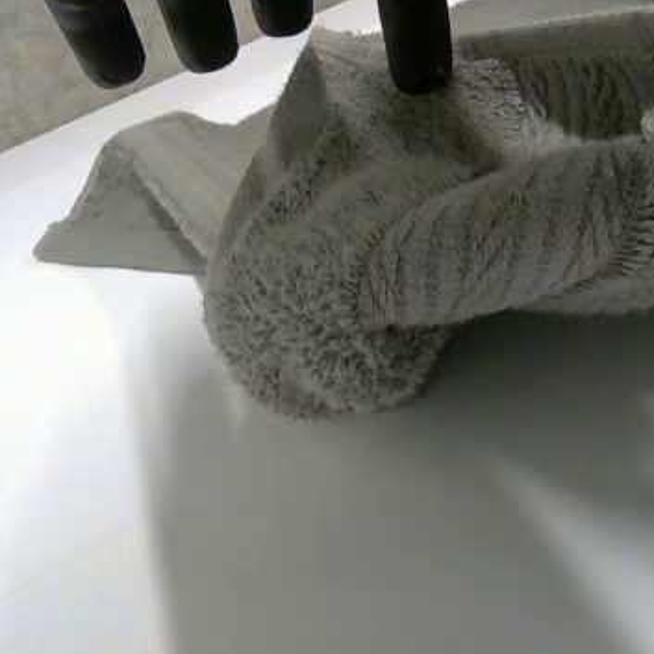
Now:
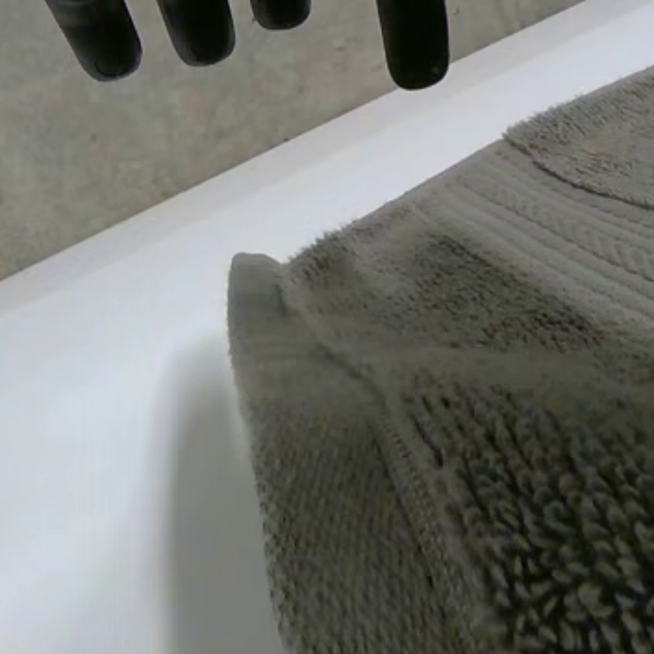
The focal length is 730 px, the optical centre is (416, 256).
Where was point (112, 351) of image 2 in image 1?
out of view
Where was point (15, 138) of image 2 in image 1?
out of view
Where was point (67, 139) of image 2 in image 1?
out of view
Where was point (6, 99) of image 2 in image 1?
out of view
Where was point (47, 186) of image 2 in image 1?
out of view
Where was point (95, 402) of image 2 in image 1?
out of view
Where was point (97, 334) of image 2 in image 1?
out of view
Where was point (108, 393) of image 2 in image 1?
out of view
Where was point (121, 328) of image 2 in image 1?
out of view
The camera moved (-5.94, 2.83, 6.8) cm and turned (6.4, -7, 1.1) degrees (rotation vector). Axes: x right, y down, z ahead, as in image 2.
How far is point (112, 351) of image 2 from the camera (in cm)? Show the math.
In image 1: out of view, so can't triangulate
Depth by eye ≈ 28.8 cm
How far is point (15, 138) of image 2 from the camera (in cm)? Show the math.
In image 1: out of view, so can't triangulate
Depth by eye ≈ 54.6 cm
